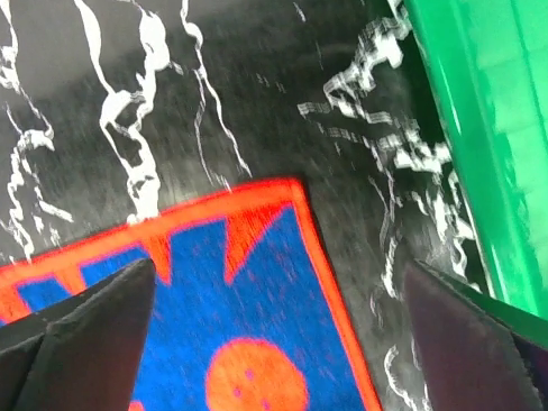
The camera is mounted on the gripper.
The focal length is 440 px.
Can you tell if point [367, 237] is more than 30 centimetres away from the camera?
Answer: No
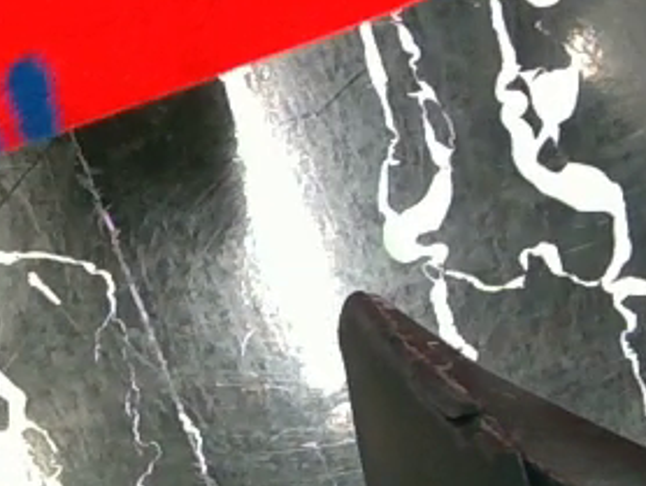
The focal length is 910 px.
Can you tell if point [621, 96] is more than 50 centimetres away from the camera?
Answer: No
